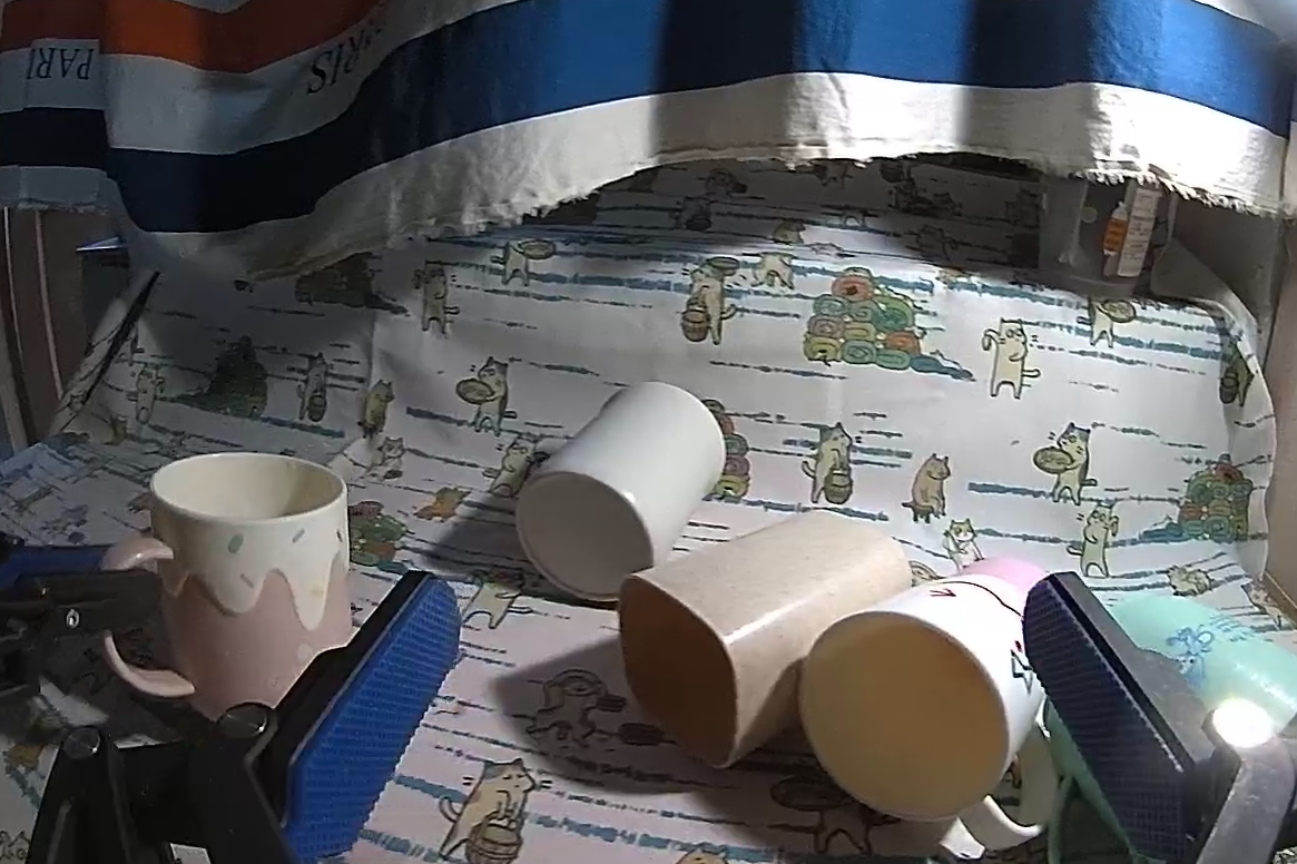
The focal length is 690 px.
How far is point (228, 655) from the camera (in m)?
0.172
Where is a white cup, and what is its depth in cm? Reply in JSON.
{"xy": [609, 503], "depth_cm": 29.8}
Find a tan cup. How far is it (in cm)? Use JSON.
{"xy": [720, 625], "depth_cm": 20.8}
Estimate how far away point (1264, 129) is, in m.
0.307
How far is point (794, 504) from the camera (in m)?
0.430
